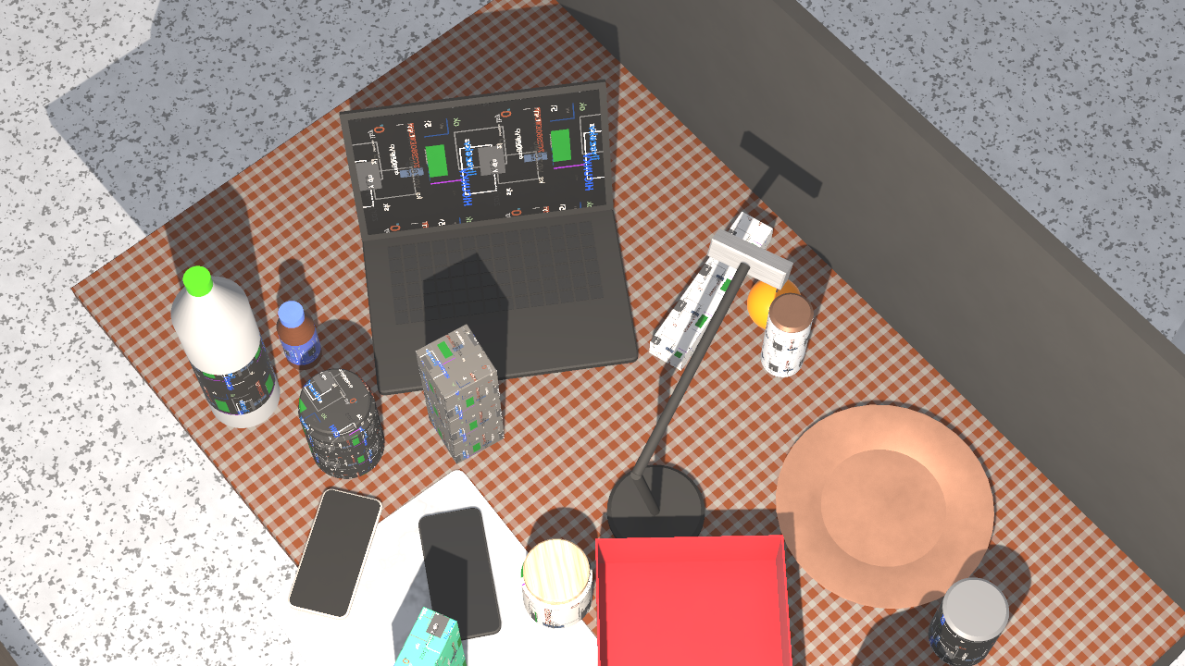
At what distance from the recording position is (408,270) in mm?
2395

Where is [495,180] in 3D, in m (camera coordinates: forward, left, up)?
(2.377, 0.122, 0.192)

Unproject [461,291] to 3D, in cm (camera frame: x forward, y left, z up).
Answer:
(238.1, 16.5, 5.2)

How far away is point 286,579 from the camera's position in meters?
3.032

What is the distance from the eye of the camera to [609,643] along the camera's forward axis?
2185 mm

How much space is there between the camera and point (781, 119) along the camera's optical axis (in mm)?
2264

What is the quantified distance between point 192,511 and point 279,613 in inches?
36.41

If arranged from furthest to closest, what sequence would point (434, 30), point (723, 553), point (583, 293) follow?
point (434, 30)
point (583, 293)
point (723, 553)

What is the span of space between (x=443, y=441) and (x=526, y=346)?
0.161 m

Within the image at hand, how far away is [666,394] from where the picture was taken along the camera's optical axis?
7.649 feet

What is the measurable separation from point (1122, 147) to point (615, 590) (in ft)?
5.333

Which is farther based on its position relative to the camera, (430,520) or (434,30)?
(434,30)

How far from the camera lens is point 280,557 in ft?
10.001

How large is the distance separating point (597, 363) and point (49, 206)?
1.416 m

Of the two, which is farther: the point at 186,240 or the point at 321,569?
the point at 186,240

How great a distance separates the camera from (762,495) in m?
2.272

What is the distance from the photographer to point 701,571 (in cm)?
222.4
